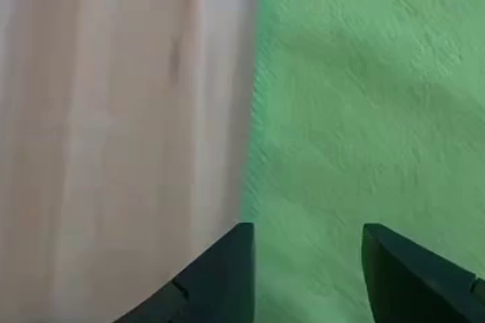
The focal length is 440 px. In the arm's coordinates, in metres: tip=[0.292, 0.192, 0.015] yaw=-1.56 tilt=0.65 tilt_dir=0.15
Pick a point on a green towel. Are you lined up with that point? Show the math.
Green towel: at (484, 107)
Going straight down, the gripper lands at: (321, 251)
Offset right in the picture ≈ 0.053 m
Offset up in the picture ≈ 0.045 m
Picture right, in the arm's axes = (cos(yaw), sin(yaw)) = (cos(-1.56), sin(-1.56)) = (0.011, -1.000)
Picture up, in the arm's axes = (-sin(yaw), cos(yaw)) = (1.000, 0.011)
Move = offset right · picture right + offset up · picture up = 0.053 · (0.011, -1.000) + 0.045 · (1.000, 0.011) = (0.046, -0.053) m
Goal = tip + move = (0.292, 0.192) + (0.046, -0.053) = (0.338, 0.139) m
Length of the move = √(0.046² + (-0.053)²) = 0.070 m
Lined up (within 0.02 m)? 0.070 ≥ 0.02, so no
